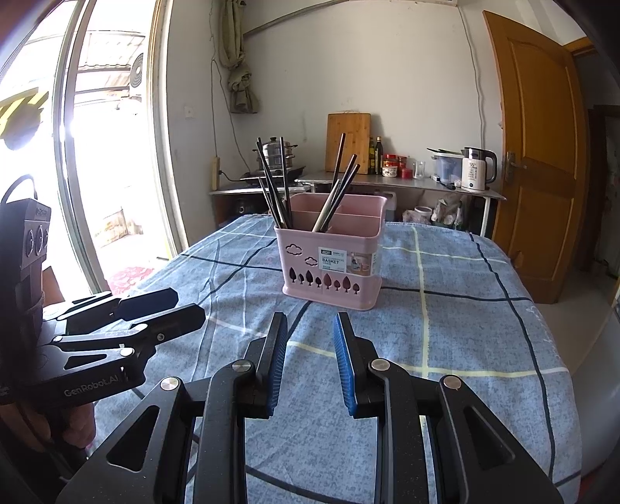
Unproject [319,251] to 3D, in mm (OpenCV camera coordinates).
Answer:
(14, -12, 318)

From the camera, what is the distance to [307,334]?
0.289 metres

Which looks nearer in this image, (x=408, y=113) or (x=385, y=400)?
(x=385, y=400)

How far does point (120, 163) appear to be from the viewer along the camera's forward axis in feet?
7.829

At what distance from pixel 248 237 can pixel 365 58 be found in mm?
1583

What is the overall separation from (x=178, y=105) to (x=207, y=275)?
133.3cm

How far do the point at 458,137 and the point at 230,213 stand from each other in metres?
1.741

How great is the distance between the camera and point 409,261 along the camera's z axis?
1.437ft

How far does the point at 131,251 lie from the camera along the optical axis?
2511 mm

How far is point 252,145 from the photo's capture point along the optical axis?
1745 millimetres

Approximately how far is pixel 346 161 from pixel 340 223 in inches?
54.02

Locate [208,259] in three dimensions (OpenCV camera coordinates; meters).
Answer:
(-0.224, -0.003, 0.501)

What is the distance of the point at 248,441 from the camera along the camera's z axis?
16.4 cm

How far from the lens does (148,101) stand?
3.196 feet

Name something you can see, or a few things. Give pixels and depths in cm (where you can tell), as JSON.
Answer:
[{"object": "kettle", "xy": [479, 169], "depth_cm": 93.1}, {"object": "glass door", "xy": [97, 155]}, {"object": "cutting board", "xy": [347, 142]}, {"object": "counter", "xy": [388, 182], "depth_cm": 121.3}]

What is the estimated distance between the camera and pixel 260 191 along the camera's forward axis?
138.7cm

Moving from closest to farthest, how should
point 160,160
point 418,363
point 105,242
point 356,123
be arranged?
point 418,363, point 160,160, point 356,123, point 105,242

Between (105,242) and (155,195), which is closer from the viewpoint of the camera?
(155,195)
